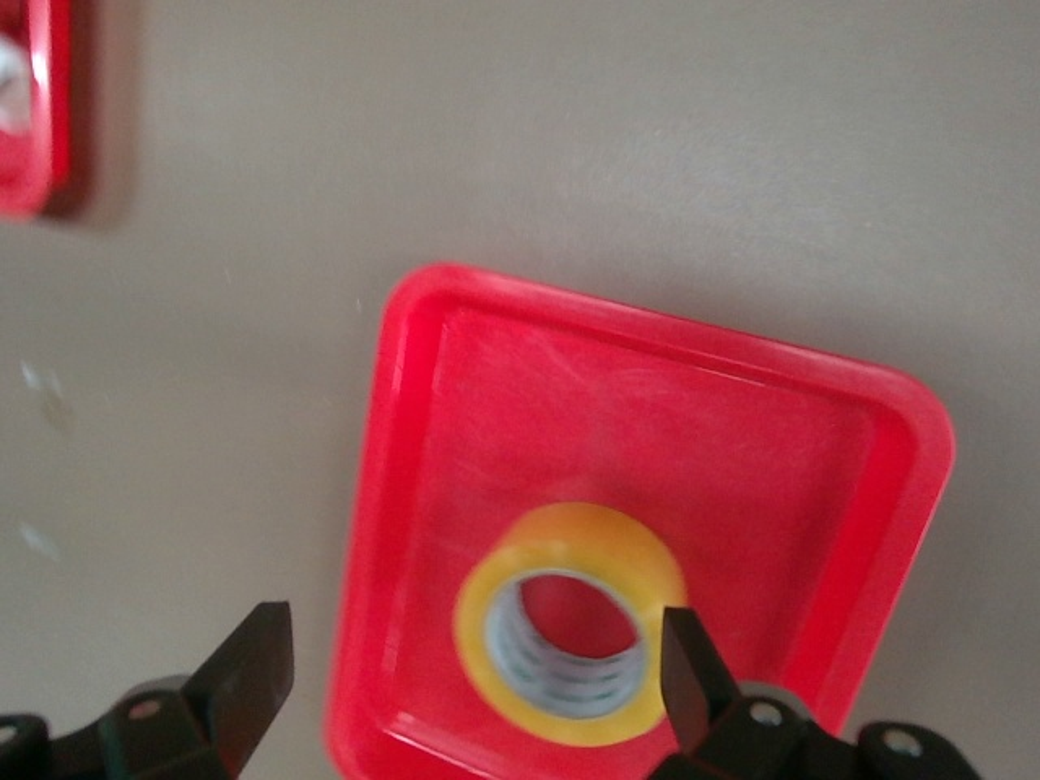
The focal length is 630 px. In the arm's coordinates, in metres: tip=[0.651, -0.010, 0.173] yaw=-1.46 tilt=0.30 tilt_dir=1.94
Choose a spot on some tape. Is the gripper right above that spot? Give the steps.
Tape: at (564, 697)
Where the gripper would land: (597, 444)
Error right in the image ≈ -0.009 m
Error up in the image ≈ -0.128 m
Image right, in the arm's axes = (cos(yaw), sin(yaw)) = (cos(-1.46), sin(-1.46)) = (0.111, -0.994)
Image up, in the arm's axes = (-sin(yaw), cos(yaw)) = (0.994, 0.111)
Move = error right × image right + error up × image up = -0.009 × (0.111, -0.994) + (-0.128) × (0.994, 0.111) = (-0.128, -0.005) m
Target = tip + move = (0.651, -0.010) + (-0.128, -0.005) = (0.523, -0.015) m
Length of the move = √((-0.128)² + (-0.005)²) = 0.128 m
Lined up (within 0.02 m)? 0.128 ≥ 0.02, so no
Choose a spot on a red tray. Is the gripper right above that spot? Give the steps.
Red tray: at (785, 467)
Where the gripper would land: (597, 444)
Error right in the image ≈ 0.092 m
Error up in the image ≈ -0.004 m
Image right, in the arm's axes = (cos(yaw), sin(yaw)) = (cos(-1.46), sin(-1.46)) = (0.111, -0.994)
Image up, in the arm's axes = (-sin(yaw), cos(yaw)) = (0.994, 0.111)
Move = error right × image right + error up × image up = 0.092 × (0.111, -0.994) + (-0.004) × (0.994, 0.111) = (0.006, -0.092) m
Target = tip + move = (0.651, -0.010) + (0.006, -0.092) = (0.657, -0.102) m
Length of the move = √(0.006² + (-0.092)²) = 0.092 m
Lined up (within 0.02 m)? 0.092 ≥ 0.02, so no
